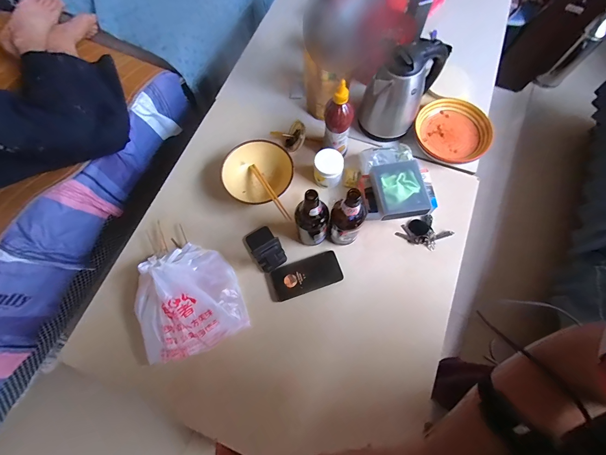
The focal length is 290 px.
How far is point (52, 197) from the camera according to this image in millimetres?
919

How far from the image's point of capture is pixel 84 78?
940mm

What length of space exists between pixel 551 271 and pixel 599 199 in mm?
345

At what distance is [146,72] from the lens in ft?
3.78

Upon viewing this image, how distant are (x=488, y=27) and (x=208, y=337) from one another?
4.661 feet

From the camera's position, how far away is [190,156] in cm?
88.3

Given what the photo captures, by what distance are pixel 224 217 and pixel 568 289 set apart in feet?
3.76

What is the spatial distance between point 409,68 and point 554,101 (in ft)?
5.16

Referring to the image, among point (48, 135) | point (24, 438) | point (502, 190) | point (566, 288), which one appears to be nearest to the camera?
point (48, 135)

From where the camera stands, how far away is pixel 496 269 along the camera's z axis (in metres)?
1.29

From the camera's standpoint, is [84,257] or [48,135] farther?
[84,257]

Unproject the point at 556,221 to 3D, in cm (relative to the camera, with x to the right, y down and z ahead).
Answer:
(106.8, -2.7, 120.4)

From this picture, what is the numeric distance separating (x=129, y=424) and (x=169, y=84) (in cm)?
152.5

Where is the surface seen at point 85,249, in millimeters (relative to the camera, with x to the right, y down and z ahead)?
(-782, 79, 1026)

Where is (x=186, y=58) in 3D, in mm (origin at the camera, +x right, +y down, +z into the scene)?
(-483, -698, 1181)

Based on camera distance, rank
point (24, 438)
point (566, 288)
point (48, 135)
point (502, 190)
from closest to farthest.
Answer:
point (48, 135)
point (566, 288)
point (24, 438)
point (502, 190)

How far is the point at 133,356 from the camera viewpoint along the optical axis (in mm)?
646

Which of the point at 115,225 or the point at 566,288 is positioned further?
the point at 115,225

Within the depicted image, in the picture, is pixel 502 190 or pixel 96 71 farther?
pixel 502 190

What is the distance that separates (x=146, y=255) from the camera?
732 millimetres

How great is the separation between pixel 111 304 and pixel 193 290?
9.72 inches

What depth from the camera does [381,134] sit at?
800 millimetres

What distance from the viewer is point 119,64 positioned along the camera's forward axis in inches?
44.67
